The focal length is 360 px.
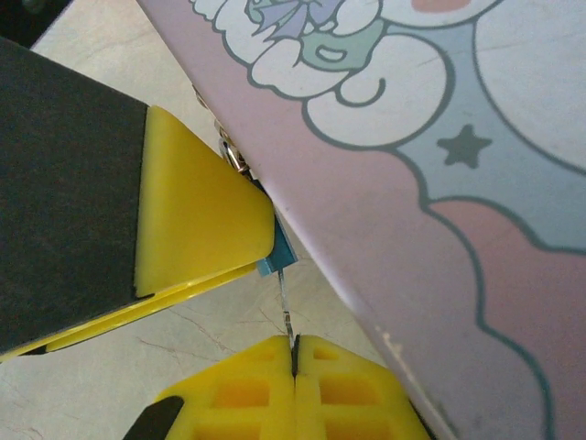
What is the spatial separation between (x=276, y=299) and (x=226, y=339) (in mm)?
27

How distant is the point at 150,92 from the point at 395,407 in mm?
262

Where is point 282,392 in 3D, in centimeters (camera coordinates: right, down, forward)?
(-0.1, 3.1, 6.5)

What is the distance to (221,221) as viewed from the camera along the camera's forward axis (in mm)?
74

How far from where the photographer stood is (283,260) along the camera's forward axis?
9.2cm

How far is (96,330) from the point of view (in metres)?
0.090

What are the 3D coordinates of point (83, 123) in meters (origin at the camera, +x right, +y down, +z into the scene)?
(-0.035, -0.017, 0.062)

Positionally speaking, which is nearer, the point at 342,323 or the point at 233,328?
the point at 342,323

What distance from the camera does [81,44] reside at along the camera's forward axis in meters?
0.362

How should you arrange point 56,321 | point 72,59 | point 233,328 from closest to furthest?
point 56,321, point 233,328, point 72,59

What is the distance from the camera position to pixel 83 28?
0.377 m

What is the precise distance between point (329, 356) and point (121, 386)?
0.426 ft

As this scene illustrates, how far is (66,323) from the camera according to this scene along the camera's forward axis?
0.180 ft

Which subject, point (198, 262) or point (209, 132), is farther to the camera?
point (209, 132)

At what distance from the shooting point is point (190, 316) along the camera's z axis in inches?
6.36

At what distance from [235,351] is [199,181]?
9.5cm

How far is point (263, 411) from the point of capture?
60mm
